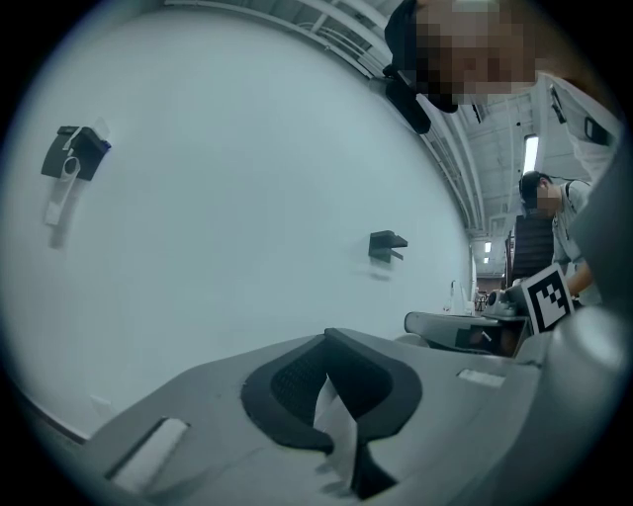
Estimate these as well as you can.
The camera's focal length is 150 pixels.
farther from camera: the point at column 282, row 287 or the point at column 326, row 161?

point at column 326, row 161

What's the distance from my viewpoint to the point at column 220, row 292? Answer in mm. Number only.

311

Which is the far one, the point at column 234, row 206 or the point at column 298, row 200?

point at column 298, row 200

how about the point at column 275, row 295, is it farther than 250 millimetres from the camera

Yes.

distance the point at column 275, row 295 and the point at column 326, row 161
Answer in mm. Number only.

507

